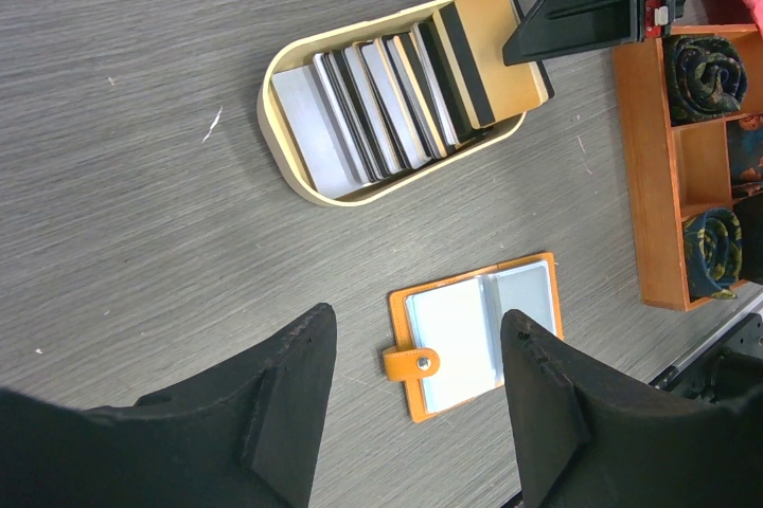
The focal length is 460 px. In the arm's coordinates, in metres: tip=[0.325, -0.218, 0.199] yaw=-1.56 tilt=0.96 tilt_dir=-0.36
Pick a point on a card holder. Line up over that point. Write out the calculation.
Card holder: at (412, 362)
Spot straight below the gripper: (295, 282)
Gap right in the image: about 0.079 m
Gap up in the image: about -0.059 m
Image right, in the arm's axes = (cos(yaw), sin(yaw)) = (cos(-1.56), sin(-1.56)) = (0.011, -1.000)
Image up, in the arm's axes = (-sin(yaw), cos(yaw)) = (1.000, 0.011)
Move = gap right * image right + gap up * image up = 0.079 * (0.011, -1.000) + (-0.059) * (1.000, 0.011) = (-0.058, -0.080) m
New position = tip + move = (0.325, -0.218) + (-0.058, -0.080) = (0.267, -0.298) m
Length of the move = sqrt((-0.058)^2 + (-0.080)^2) = 0.099 m
Lined up to begin with (within 0.02 m)? 0.099 >= 0.02, so no
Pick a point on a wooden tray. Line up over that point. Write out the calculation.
Wooden tray: at (656, 150)
Spot straight below the gripper: (295, 282)
Gap right in the image: about 0.317 m
Gap up in the image: about 0.115 m
Image right, in the arm's axes = (cos(yaw), sin(yaw)) = (cos(-1.56), sin(-1.56)) = (0.011, -1.000)
Image up, in the arm's axes = (-sin(yaw), cos(yaw)) = (1.000, 0.011)
Move = gap right * image right + gap up * image up = 0.317 * (0.011, -1.000) + 0.115 * (1.000, 0.011) = (0.118, -0.316) m
New position = tip + move = (0.325, -0.218) + (0.118, -0.316) = (0.443, -0.534) m
Length of the move = sqrt(0.118^2 + (-0.316)^2) = 0.337 m
Lined up to begin with (within 0.02 m)? 0.337 >= 0.02, so no
